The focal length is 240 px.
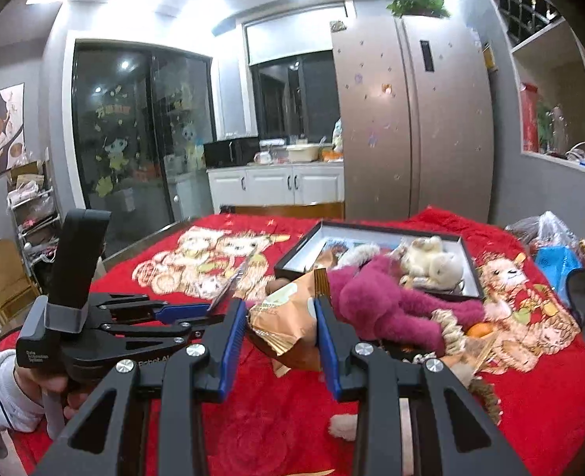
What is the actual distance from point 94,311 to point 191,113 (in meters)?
2.441

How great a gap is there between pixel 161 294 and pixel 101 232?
1.006ft

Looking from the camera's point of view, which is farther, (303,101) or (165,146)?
(303,101)

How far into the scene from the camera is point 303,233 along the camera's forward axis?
57.6cm

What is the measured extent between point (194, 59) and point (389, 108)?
2041 millimetres

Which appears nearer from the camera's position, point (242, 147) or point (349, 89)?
point (349, 89)

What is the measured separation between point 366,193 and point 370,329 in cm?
122.3

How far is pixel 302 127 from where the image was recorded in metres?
2.146

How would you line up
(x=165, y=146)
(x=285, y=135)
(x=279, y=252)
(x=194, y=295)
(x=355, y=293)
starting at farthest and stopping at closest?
(x=285, y=135)
(x=165, y=146)
(x=279, y=252)
(x=194, y=295)
(x=355, y=293)

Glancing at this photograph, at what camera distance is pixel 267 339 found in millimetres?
99

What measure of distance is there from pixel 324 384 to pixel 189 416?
19.8 centimetres

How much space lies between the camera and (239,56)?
193.1 cm

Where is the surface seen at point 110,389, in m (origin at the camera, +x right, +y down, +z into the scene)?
(-0.055, 0.046, 0.046)

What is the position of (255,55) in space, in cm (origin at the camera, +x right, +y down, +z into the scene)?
(-35.4, -186.4, 192.7)

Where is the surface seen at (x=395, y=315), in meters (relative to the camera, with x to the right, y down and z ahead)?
(0.096, 0.071, 0.201)

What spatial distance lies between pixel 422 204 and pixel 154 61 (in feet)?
7.659

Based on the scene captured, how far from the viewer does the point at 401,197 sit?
1.239m

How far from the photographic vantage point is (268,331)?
0.327ft

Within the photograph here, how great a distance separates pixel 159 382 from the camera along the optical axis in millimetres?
59

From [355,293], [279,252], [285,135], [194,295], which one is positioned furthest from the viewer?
[285,135]

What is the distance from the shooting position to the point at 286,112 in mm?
2160

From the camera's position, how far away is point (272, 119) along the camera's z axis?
88.08 inches

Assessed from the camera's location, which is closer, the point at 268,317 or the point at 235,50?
the point at 268,317
